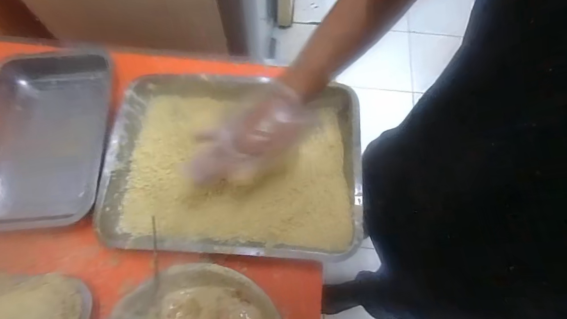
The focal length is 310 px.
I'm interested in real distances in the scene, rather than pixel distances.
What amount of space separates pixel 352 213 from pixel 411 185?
10.2 centimetres

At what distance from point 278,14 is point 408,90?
2.763 ft

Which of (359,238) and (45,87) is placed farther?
(45,87)

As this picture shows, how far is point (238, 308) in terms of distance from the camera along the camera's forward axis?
0.42 meters

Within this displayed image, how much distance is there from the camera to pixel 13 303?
370mm

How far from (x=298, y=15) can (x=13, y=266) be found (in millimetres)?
1785

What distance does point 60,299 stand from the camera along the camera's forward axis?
0.39 metres

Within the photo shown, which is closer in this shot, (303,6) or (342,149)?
(342,149)

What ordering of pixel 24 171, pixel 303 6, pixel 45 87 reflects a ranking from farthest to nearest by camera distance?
pixel 303 6
pixel 45 87
pixel 24 171

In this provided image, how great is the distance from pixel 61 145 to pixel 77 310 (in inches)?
11.78

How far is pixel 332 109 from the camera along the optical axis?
21.61 inches

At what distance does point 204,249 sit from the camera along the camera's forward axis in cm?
43.3

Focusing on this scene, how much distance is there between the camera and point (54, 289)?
0.39 m

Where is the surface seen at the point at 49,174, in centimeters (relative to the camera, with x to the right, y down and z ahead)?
(-39.6, 2.5, 52.3)

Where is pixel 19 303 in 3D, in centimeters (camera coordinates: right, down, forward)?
(-31.7, 17.3, 37.2)

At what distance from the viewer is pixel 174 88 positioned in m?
0.55

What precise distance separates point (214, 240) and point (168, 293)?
9.1 centimetres

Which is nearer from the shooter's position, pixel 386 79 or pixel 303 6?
pixel 386 79

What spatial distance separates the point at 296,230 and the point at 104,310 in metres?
0.30

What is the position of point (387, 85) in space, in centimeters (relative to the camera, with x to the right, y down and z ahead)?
(56.6, -40.1, 168.5)

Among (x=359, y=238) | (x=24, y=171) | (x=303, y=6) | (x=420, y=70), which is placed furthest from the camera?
(x=303, y=6)

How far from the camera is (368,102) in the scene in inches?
66.61

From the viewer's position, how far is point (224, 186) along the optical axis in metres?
0.48
